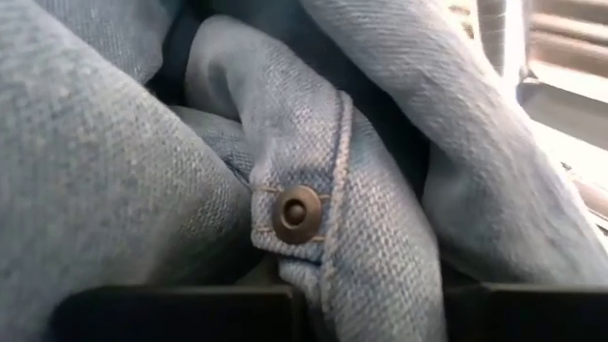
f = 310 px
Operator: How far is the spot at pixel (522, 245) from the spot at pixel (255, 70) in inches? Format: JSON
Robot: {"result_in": 2.8}
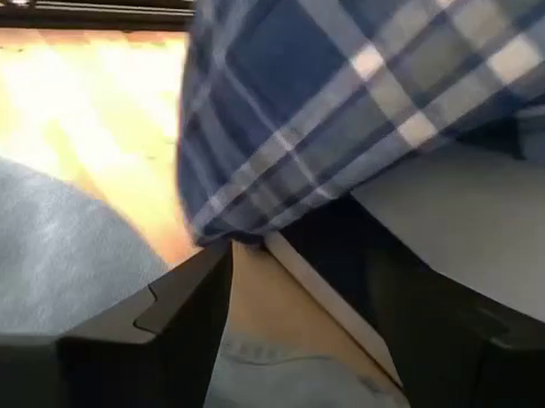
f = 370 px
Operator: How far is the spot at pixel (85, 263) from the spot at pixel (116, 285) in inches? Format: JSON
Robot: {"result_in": 0.8}
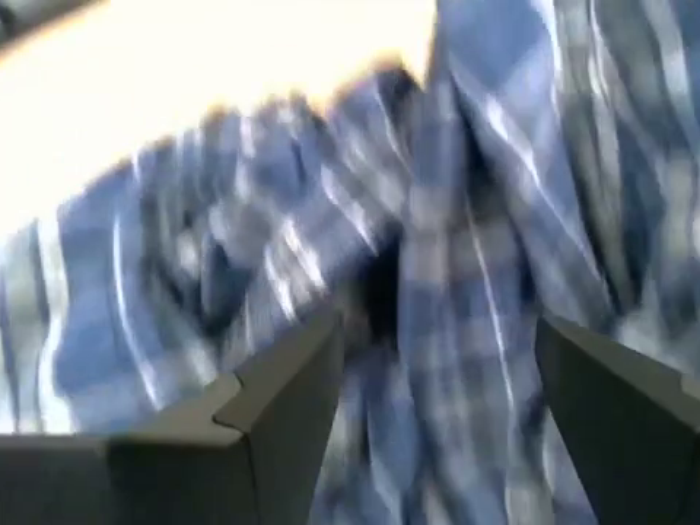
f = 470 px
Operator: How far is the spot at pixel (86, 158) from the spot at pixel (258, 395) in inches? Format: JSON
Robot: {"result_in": 7.2}
